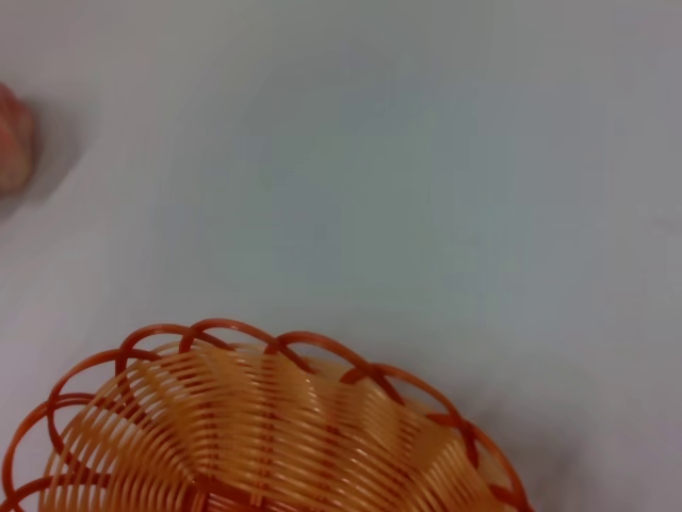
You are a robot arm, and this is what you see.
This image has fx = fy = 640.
**Question:** Need depth of the surface at (277, 166) from the camera. No need to be exact.
**Answer:** 32 centimetres

**Question:** Guess how far the surface at (448, 340) is from the lens. No need to be exact.
**Answer:** 27 centimetres

**Question:** Which of these is closer to the viewer: the surface at (569, 302) or the surface at (174, 300)?
**Answer:** the surface at (569, 302)

**Question:** Give the depth of the surface at (149, 82) relative to the camera. No need to be exact.
**Answer:** 35 centimetres

**Question:** Find the distance between the surface at (172, 229) and the camera. No need to be exact.
**Answer:** 32 centimetres

